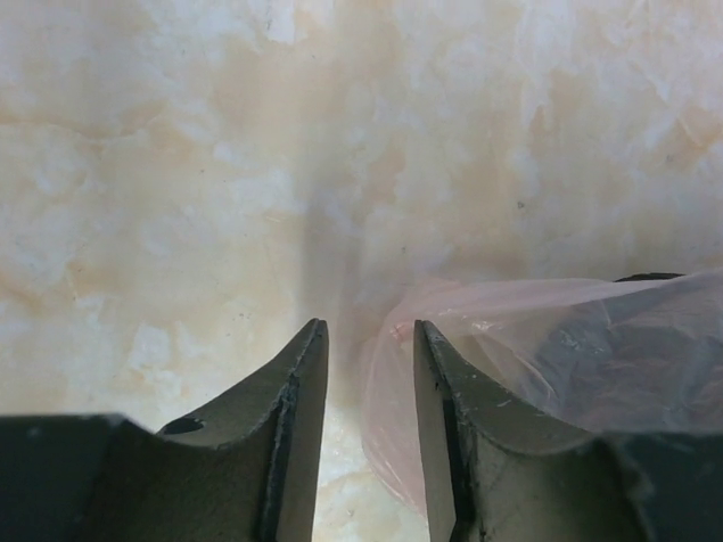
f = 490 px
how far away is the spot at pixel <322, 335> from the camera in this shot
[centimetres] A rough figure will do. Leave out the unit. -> 15
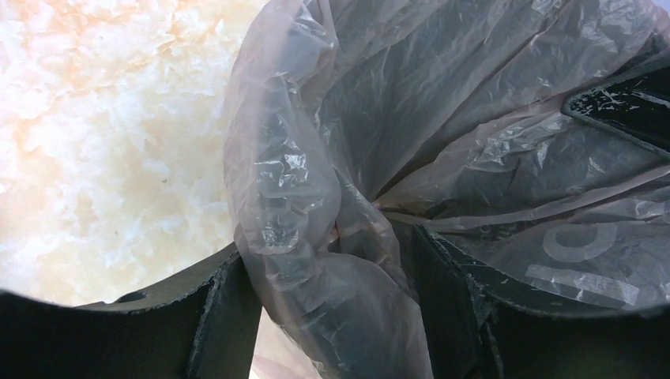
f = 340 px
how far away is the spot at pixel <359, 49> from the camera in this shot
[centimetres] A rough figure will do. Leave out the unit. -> 17
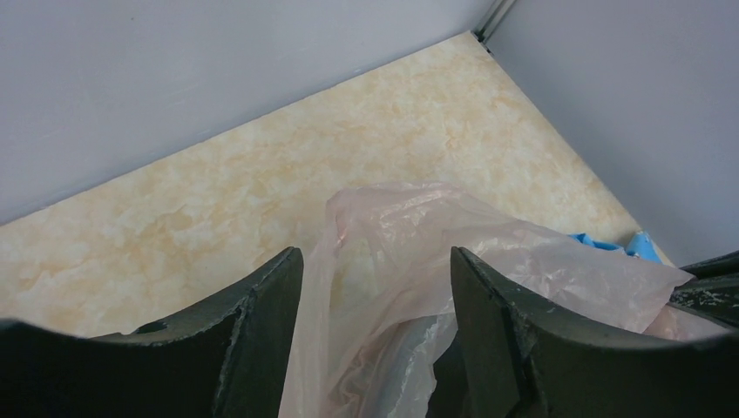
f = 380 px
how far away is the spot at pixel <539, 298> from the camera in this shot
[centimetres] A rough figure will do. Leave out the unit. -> 10
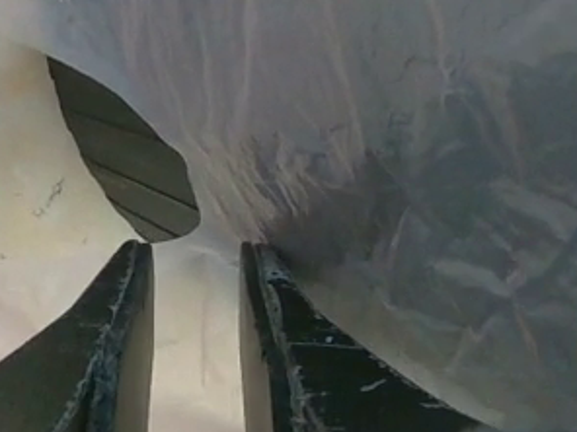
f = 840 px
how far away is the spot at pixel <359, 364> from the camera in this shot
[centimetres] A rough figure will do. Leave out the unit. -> 10
